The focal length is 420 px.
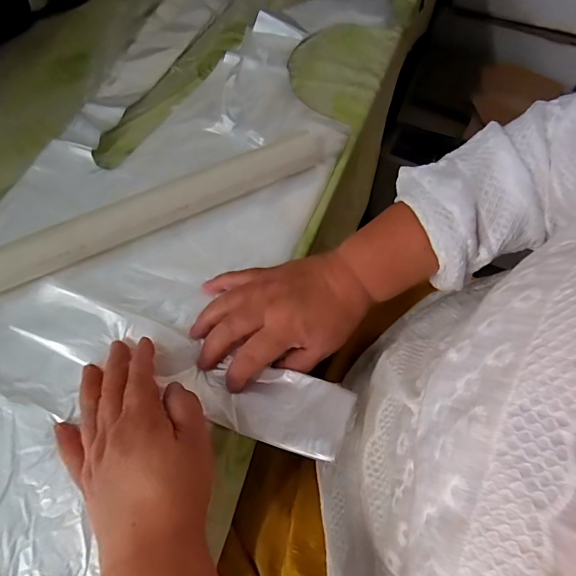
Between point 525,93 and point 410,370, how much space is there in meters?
0.936

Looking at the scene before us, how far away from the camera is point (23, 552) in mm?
344

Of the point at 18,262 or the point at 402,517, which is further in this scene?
the point at 18,262

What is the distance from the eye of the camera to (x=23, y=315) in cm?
40.5

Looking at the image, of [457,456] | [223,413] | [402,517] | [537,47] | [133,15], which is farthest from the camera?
[537,47]

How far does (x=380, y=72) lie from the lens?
20.52 inches

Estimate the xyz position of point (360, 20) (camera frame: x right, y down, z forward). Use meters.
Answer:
(0.103, -0.377, 0.548)

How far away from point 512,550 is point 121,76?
591mm

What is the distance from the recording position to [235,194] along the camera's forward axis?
43.7 centimetres

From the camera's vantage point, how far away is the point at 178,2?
560 mm

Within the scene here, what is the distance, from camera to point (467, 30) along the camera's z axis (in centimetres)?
98.4

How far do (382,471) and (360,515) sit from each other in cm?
4.3

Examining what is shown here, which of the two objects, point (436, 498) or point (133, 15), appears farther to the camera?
point (133, 15)

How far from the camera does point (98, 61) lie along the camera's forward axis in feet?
1.753

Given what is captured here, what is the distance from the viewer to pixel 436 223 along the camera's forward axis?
33.4 centimetres

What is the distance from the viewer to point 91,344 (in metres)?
0.396

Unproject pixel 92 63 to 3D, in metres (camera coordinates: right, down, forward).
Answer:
(-0.252, -0.293, 0.535)

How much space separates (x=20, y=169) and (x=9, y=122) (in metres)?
0.080

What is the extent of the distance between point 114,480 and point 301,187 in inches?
12.27

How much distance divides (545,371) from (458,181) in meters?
0.176

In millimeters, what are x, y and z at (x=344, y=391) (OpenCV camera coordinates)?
(49, 85, 354)

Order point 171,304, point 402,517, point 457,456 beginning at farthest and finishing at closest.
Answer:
point 171,304, point 402,517, point 457,456

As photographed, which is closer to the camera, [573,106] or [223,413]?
[573,106]
